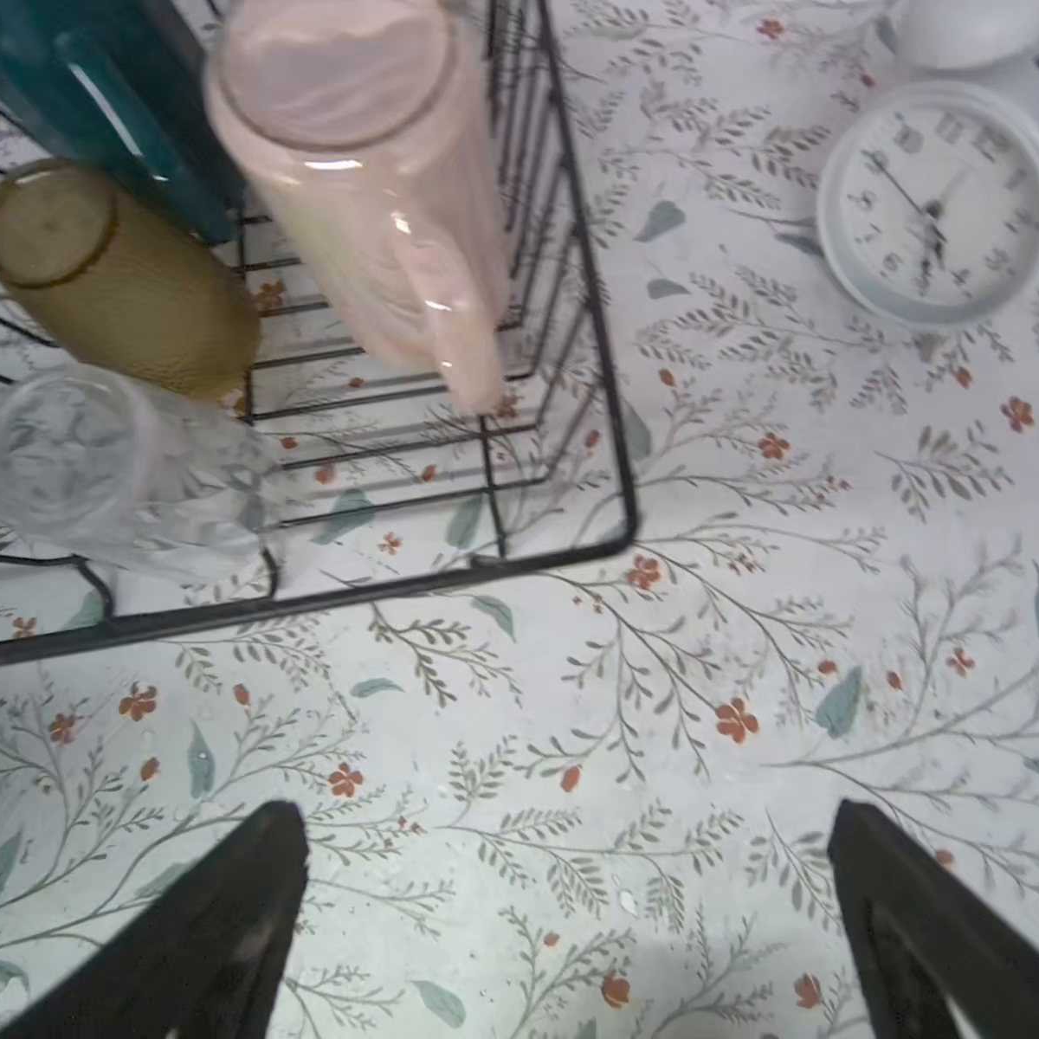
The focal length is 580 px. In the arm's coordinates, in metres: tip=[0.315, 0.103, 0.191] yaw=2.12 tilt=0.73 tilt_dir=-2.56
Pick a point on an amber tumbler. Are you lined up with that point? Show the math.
Amber tumbler: pixel (118, 283)
Going straight down, the gripper lands at: (582, 737)
Error right in the image ≈ -0.170 m
Error up in the image ≈ 0.153 m
Image right, in the arm's axes = (cos(yaw), sin(yaw)) = (cos(2.12), sin(2.12)) = (-0.522, 0.853)
Image up, in the arm's axes = (-sin(yaw), cos(yaw)) = (-0.853, -0.522)
Move = error right × image right + error up × image up = -0.170 × (-0.522, 0.853) + 0.153 × (-0.853, -0.522) = (-0.042, -0.225) m
Target = tip + move = (0.315, 0.103) + (-0.042, -0.225) = (0.273, -0.122) m
Distance to move = √((-0.042)² + (-0.225)²) = 0.229 m
Lined up (within 0.02 m)? 0.229 ≥ 0.02, so no
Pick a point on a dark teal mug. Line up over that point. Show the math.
Dark teal mug: pixel (88, 67)
Going straight down, the gripper lands at: (582, 737)
Error right in the image ≈ -0.183 m
Error up in the image ≈ 0.228 m
Image right, in the arm's axes = (cos(yaw), sin(yaw)) = (cos(2.12), sin(2.12)) = (-0.522, 0.853)
Image up, in the arm's axes = (-sin(yaw), cos(yaw)) = (-0.853, -0.522)
Move = error right × image right + error up × image up = -0.183 × (-0.522, 0.853) + 0.228 × (-0.853, -0.522) = (-0.099, -0.275) m
Target = tip + move = (0.315, 0.103) + (-0.099, -0.275) = (0.216, -0.172) m
Distance to move = √((-0.099)² + (-0.275)²) = 0.292 m
Lined up before the move (within 0.02 m)? 0.292 ≥ 0.02, so no
